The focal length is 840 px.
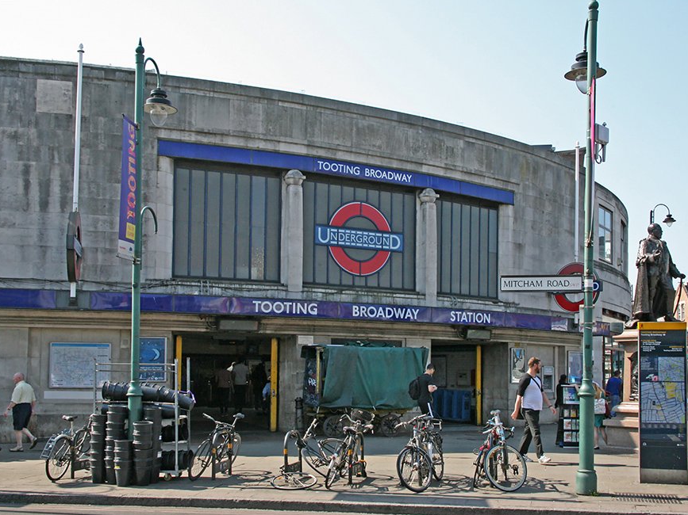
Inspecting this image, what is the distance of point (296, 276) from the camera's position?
2145 centimetres

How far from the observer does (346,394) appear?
2035cm

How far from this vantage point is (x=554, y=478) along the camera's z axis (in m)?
13.2

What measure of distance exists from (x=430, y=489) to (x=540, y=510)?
196 cm

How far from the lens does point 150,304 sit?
772 inches

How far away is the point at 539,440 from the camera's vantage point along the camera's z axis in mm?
14330

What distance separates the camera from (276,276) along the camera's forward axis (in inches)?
855

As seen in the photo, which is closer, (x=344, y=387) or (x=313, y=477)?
(x=313, y=477)

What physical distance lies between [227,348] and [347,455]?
16.1 meters

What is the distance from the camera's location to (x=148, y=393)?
13254 mm

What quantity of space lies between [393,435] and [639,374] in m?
8.92

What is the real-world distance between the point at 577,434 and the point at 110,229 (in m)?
11.5

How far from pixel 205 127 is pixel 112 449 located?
1010 cm

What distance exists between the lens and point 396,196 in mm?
23398

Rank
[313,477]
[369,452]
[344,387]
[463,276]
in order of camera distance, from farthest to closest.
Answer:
1. [463,276]
2. [344,387]
3. [369,452]
4. [313,477]

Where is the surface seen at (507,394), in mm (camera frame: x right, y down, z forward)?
(4878, 4107, 24800)

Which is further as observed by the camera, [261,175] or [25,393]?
[261,175]

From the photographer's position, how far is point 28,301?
18.9 metres

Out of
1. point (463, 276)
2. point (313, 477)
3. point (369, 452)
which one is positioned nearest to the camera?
point (313, 477)

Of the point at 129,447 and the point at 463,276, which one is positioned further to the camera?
the point at 463,276

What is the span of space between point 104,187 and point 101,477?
351 inches

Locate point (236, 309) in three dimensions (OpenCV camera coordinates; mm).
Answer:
(-2566, 1237, 19981)

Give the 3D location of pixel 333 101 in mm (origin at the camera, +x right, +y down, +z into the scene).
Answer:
(-270, -4122, 22082)
